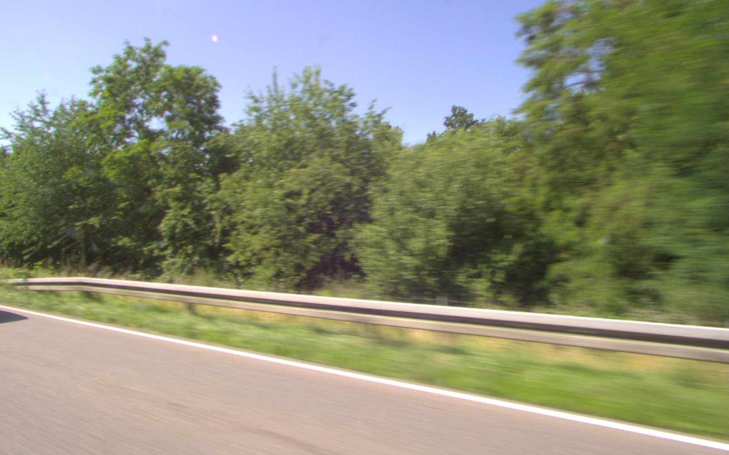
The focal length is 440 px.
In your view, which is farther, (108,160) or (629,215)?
(108,160)

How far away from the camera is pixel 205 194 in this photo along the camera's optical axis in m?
21.8

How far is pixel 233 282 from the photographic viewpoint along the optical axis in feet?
65.8

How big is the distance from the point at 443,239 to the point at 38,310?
11.0 meters

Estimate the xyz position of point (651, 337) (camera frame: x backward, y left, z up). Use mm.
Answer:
(-11402, -7454, -2733)

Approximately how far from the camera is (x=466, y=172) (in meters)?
14.6

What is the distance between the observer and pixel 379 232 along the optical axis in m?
16.2

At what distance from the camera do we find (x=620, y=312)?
13631 mm

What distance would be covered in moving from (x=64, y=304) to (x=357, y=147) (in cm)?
1281

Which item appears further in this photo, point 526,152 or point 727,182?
point 526,152

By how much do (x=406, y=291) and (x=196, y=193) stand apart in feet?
38.7

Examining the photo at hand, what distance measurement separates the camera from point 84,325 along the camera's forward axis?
8.11 meters

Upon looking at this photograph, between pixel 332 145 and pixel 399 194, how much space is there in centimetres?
555

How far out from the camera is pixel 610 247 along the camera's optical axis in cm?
1306

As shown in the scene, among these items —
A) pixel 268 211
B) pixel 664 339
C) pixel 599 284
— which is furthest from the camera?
pixel 268 211

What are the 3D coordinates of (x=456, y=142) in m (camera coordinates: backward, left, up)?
(-17.32, -3.60, 3.20)

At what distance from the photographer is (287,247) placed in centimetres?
2230

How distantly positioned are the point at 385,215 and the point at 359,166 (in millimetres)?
6800

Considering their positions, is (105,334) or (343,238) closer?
(105,334)

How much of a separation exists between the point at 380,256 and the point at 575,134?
24.3ft

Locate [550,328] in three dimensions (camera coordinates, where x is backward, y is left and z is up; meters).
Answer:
(-12.74, -5.41, -2.82)

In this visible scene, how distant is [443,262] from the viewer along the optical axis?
47.2 ft

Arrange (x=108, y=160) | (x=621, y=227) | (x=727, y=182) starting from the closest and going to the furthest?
(x=727, y=182) < (x=621, y=227) < (x=108, y=160)
